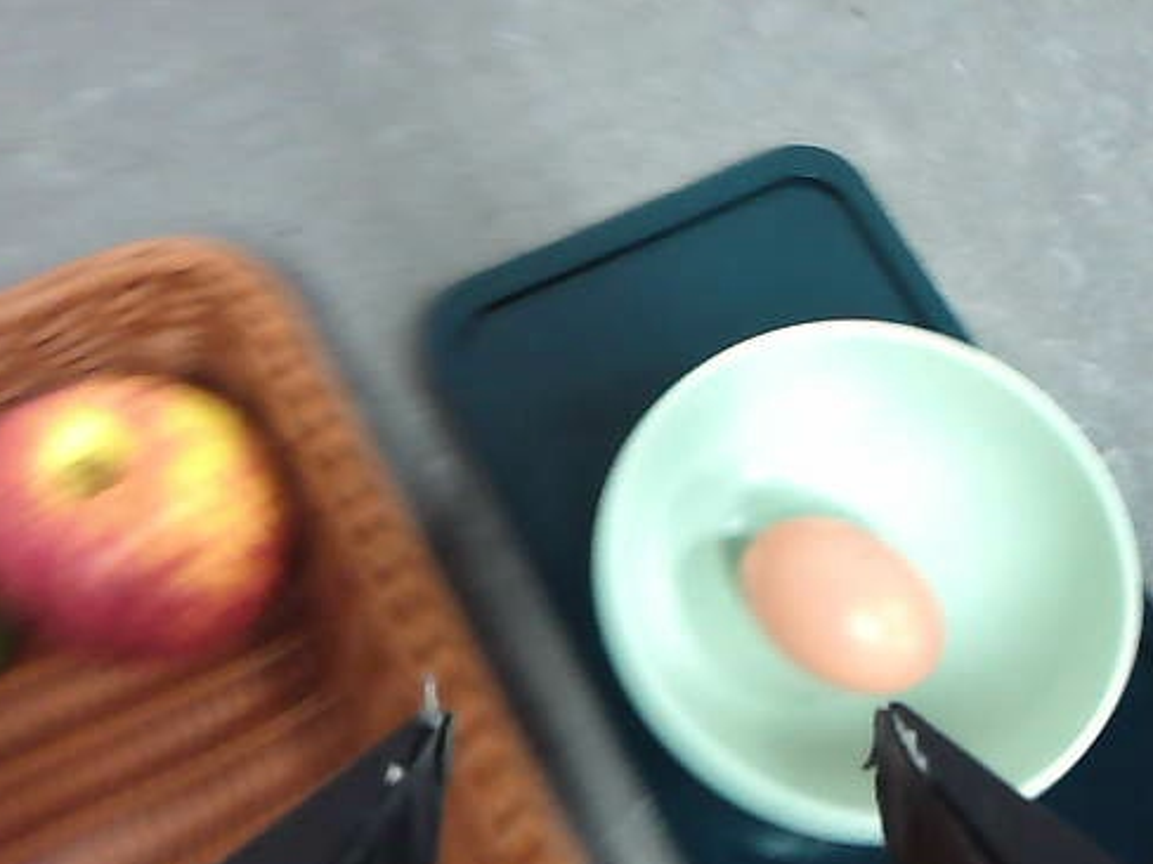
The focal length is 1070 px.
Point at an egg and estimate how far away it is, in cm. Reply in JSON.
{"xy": [839, 600], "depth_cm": 29.9}
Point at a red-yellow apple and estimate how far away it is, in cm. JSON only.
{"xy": [114, 508], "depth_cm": 24.9}
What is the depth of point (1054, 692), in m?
0.28
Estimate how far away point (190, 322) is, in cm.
30.0
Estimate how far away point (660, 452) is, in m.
0.29
